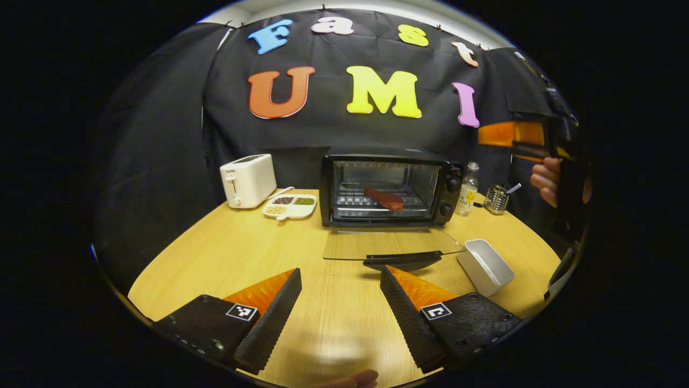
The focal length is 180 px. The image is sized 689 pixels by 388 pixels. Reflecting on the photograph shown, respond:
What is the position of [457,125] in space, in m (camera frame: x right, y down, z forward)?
(0.554, -0.396, 0.626)

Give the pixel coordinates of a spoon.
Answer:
[514, 188]

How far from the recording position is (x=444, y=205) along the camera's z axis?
0.373 meters

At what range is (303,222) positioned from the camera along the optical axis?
1.474 ft

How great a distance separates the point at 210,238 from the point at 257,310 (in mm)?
403

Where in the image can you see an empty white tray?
[485,266]

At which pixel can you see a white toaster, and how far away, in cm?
(248, 180), 45.9 cm

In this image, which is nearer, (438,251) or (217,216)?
(438,251)

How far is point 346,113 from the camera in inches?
24.83

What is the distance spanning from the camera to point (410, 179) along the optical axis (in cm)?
55.8

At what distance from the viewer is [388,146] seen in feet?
2.236

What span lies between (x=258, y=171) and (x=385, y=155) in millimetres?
396

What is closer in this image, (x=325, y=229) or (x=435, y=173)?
(x=435, y=173)

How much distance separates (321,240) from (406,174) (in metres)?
0.403

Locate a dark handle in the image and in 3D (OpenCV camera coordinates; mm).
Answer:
[403, 256], at (101, 111, 256)

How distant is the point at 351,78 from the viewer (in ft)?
1.880

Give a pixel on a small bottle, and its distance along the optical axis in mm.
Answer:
(468, 189), 421 mm

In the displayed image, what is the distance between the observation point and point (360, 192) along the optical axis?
1.763ft

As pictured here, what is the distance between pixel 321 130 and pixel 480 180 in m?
0.865

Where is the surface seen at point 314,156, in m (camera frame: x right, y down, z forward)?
(-0.118, -0.195, 0.686)

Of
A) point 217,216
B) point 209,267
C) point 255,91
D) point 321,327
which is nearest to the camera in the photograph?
point 321,327

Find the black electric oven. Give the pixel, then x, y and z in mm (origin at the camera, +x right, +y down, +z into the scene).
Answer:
(390, 185), at (168, -47, 587)

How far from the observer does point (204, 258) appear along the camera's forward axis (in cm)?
26.3
